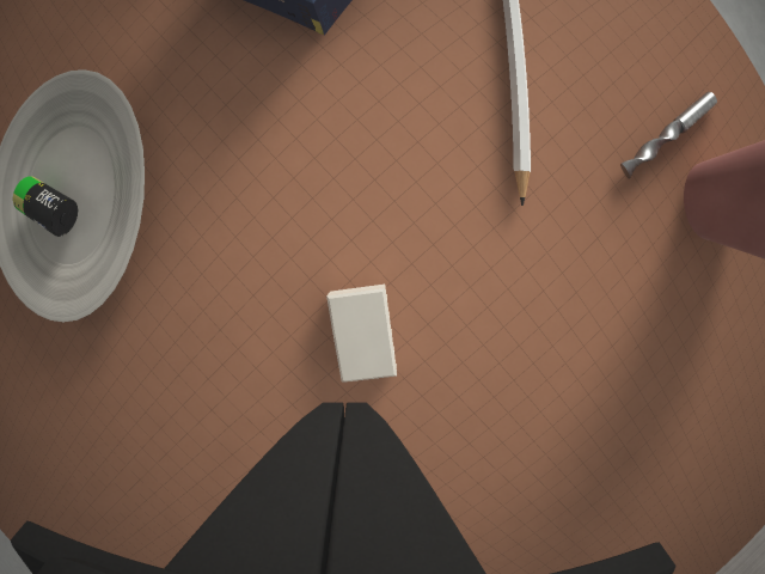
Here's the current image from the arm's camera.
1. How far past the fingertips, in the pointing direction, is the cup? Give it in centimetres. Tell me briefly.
Roughly 6.8 cm.
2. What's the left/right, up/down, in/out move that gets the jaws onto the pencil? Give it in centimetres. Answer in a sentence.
The fingertips need to go 8.5 cm right, 10.9 cm up and 11.5 cm forward.
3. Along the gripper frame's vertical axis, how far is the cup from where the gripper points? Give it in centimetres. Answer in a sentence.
It's 6.5 cm up.
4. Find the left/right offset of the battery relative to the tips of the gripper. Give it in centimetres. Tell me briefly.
Best guess: 19.9 cm left.
